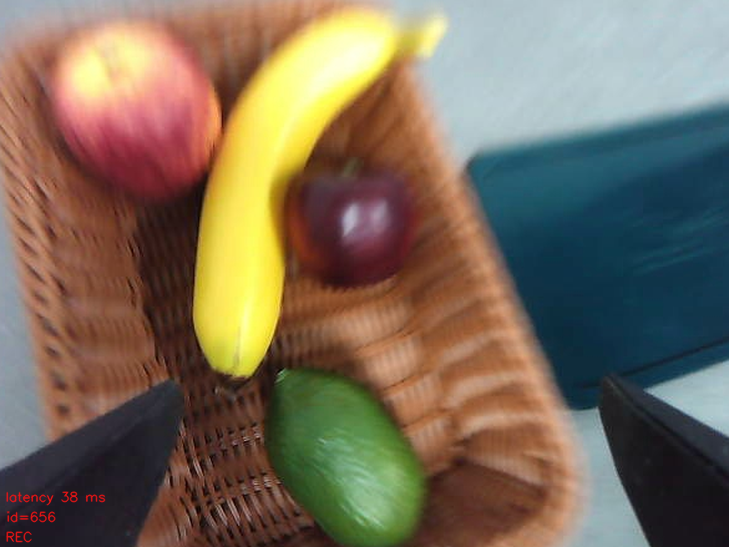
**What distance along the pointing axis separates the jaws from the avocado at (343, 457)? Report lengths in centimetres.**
~8.4 cm

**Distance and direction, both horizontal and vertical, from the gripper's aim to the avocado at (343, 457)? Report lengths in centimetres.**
2.1 cm left; 8.8 cm down

